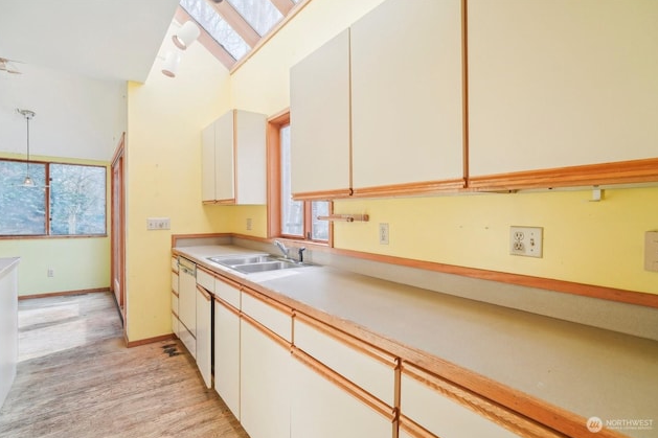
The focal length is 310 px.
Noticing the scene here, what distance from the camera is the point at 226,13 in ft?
9.13

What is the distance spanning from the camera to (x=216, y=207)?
11.1 ft

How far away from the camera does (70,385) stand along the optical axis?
2308mm

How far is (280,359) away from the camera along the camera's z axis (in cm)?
138

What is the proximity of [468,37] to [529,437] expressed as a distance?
106 cm

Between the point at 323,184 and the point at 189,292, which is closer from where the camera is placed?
the point at 323,184

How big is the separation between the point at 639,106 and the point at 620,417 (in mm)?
630

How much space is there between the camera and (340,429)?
1054 millimetres

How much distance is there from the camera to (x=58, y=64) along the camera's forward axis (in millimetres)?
2511

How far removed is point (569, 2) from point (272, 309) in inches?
57.1

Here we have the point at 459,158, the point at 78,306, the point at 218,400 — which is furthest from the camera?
the point at 78,306

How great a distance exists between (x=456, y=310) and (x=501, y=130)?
0.65 m

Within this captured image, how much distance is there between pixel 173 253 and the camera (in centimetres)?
306

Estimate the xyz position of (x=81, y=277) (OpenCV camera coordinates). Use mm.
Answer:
(-3861, 915, 4828)

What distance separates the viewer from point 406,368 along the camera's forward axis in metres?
0.85

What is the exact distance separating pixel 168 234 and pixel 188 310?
0.93 meters

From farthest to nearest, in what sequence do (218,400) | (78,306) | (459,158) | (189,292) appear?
(78,306) > (189,292) > (218,400) > (459,158)

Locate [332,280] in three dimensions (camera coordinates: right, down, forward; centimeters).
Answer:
(2, 33, 166)

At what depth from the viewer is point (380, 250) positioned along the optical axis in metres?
1.72

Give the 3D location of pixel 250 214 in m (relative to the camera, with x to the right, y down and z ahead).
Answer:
(-0.78, -0.04, 3.07)

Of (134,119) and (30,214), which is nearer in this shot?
(134,119)

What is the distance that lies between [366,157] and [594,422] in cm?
105

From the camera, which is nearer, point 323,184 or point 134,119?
point 323,184
